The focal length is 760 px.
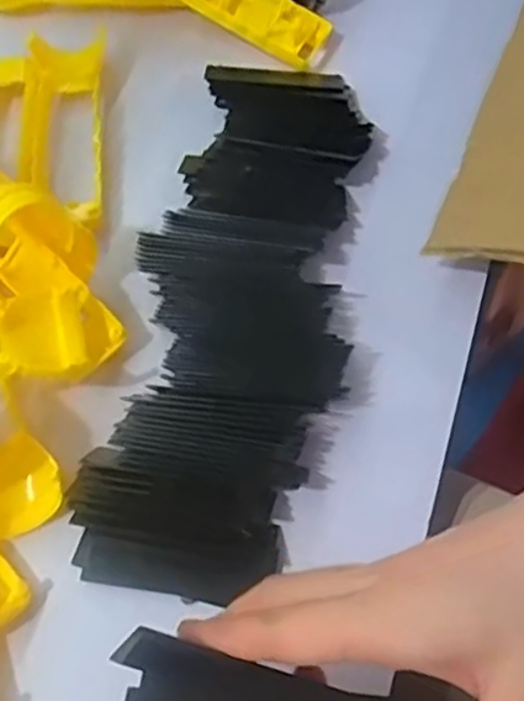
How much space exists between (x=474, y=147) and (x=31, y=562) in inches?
13.05

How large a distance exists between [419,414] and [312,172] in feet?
0.529

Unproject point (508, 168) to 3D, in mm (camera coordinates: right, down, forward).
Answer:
(137, -100, 437)

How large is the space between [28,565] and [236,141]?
27.9cm

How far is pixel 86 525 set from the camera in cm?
36.5

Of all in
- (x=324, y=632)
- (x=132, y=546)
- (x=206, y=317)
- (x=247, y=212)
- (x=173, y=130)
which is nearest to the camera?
(x=324, y=632)

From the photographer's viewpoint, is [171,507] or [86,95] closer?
[171,507]

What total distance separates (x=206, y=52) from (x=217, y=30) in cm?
1.8

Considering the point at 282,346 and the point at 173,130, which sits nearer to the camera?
the point at 282,346

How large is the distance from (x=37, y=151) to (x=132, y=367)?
15.4 centimetres

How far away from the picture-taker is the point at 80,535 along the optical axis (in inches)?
14.44

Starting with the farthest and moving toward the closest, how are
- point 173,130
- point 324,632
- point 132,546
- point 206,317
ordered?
point 173,130 > point 206,317 > point 132,546 > point 324,632

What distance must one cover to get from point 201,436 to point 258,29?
0.314m

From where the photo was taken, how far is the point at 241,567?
0.356 metres

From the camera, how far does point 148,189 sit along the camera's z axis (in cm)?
48.2

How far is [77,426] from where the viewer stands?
40.6 centimetres

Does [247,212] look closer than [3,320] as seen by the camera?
No

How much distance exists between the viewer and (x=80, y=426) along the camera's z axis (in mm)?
406

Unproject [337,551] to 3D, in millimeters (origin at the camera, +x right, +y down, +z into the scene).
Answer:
(37, 99, 371)

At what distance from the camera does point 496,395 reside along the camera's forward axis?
1.150 meters

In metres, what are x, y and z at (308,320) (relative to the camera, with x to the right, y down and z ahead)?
(0.025, -0.015, 0.405)

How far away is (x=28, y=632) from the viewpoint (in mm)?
354

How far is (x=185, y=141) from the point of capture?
1.636 feet
